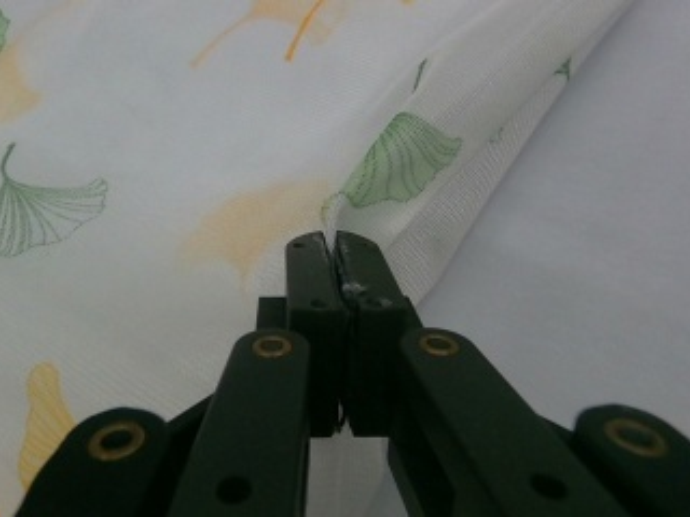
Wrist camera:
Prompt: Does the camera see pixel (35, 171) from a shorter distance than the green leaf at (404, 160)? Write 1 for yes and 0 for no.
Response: 0

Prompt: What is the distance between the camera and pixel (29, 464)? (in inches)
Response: 4.9 in or so.

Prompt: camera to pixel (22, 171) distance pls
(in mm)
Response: Roughly 181 mm from the viewpoint.

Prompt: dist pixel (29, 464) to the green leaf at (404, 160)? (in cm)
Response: ~14.0 cm

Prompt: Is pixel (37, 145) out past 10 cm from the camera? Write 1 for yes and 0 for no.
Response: 1

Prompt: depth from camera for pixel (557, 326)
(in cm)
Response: 13.9 cm, roughly.

